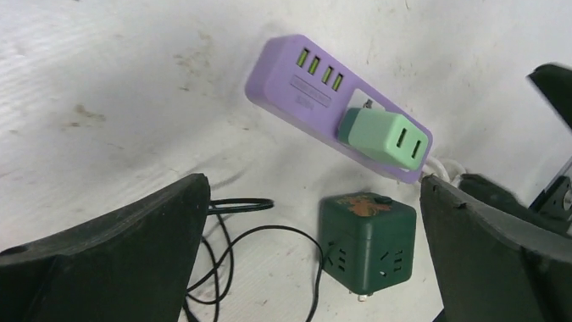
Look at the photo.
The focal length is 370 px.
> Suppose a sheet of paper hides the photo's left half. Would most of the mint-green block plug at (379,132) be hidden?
no
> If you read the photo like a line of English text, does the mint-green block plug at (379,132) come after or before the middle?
after
